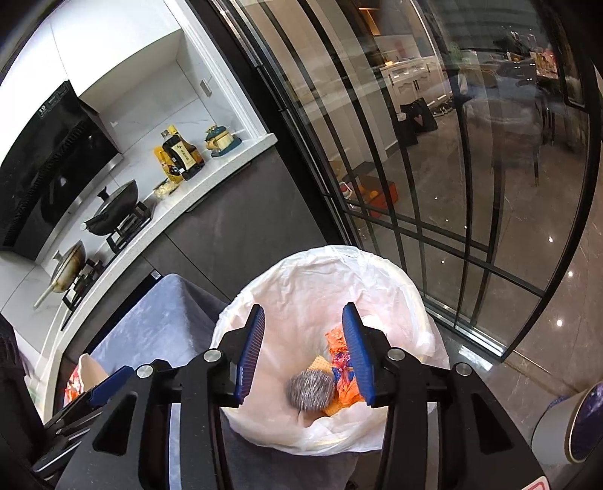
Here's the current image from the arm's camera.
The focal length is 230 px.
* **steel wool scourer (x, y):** (311, 390)
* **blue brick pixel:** can't see any blue brick
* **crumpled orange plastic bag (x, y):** (345, 385)
